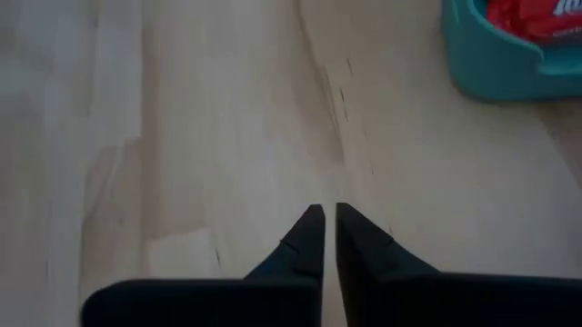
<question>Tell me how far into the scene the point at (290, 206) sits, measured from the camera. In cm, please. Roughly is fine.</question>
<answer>18 centimetres</answer>
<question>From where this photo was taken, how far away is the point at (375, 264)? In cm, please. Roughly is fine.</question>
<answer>6 centimetres</answer>
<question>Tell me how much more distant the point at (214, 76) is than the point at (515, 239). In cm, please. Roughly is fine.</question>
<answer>8 centimetres</answer>
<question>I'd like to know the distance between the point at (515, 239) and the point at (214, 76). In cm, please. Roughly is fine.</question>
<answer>21 centimetres</answer>
